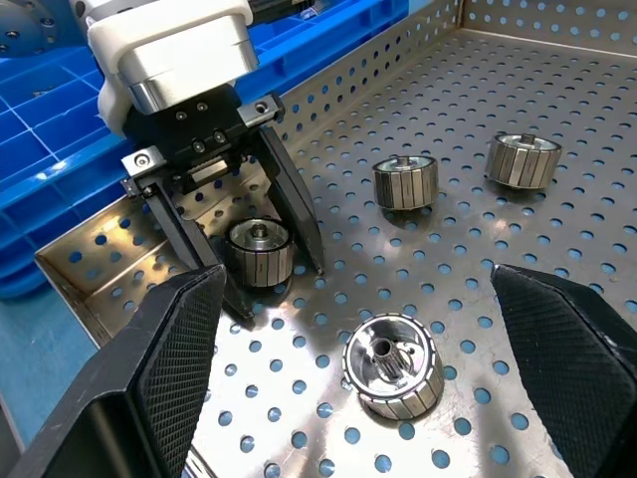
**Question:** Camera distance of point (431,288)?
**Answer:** 0.192m, roughly.

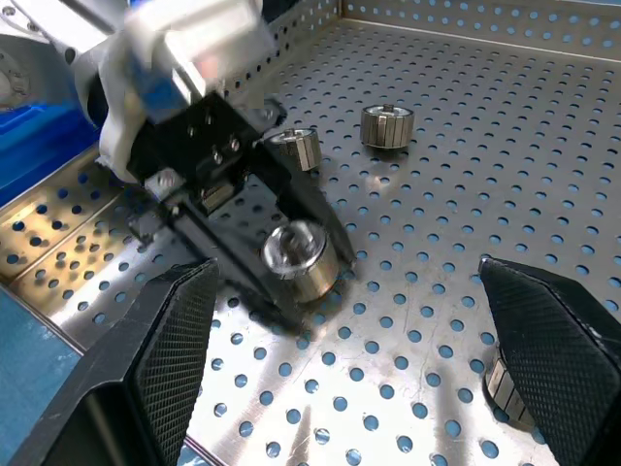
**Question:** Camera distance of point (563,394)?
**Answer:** 0.069m, roughly.

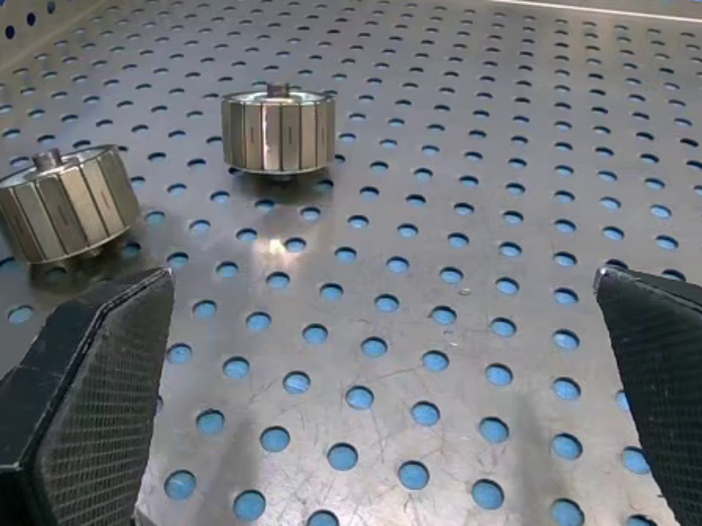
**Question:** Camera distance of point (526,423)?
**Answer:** 0.139m, roughly.

